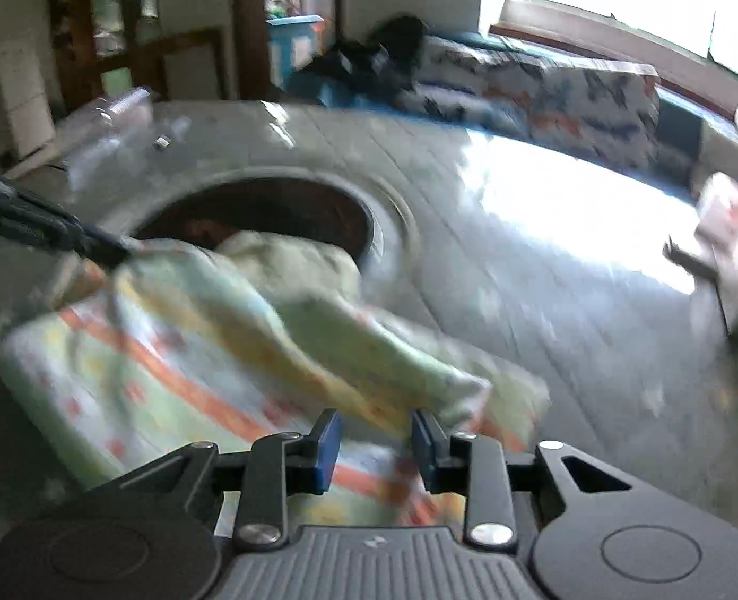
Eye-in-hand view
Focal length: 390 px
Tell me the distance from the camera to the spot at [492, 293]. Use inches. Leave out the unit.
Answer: 10.2
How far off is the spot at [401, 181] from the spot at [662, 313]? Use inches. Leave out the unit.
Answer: 10.7
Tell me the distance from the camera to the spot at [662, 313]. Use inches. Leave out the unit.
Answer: 9.8
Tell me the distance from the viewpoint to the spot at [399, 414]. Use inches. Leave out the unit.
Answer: 6.9
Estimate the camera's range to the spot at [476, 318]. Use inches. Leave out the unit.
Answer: 9.5
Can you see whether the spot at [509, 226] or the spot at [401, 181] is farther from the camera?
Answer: spot at [401, 181]
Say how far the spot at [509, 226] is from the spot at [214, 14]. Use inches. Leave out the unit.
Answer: 110.3
